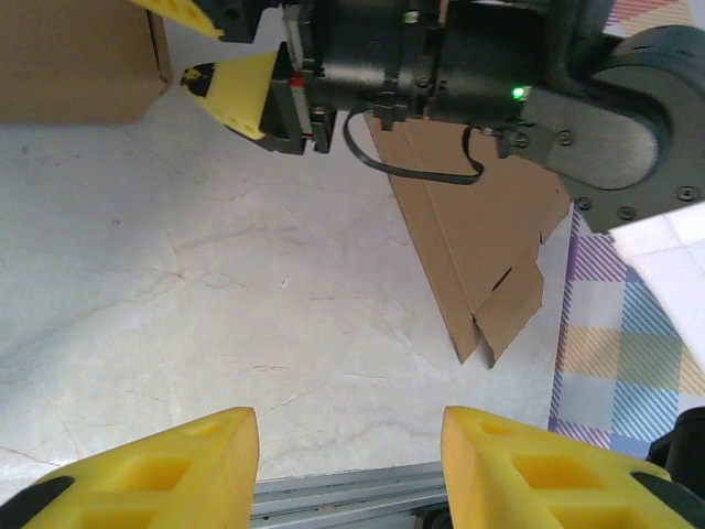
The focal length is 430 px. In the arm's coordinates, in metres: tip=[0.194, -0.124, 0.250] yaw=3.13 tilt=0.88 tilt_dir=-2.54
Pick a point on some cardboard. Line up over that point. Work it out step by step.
Cardboard: pixel (82, 61)
Where the gripper would land: (77, 327)
Error right in the image ≈ -0.012 m
Error up in the image ≈ 0.137 m
Image right, in the arm's axes = (cos(yaw), sin(yaw)) = (cos(3.13), sin(3.13)) = (-1.000, 0.012)
Image up, in the arm's axes = (-sin(yaw), cos(yaw)) = (-0.012, -1.000)
Move = error right · image right + error up · image up = -0.012 · (-1.000, 0.012) + 0.137 · (-0.012, -1.000) = (0.010, -0.137) m
New position = tip + move = (0.194, -0.124) + (0.010, -0.137) = (0.204, -0.261) m
Length of the move = √(0.010² + (-0.137)²) = 0.137 m
Lined up already (within 0.02 m)? 0.137 ≥ 0.02, so no
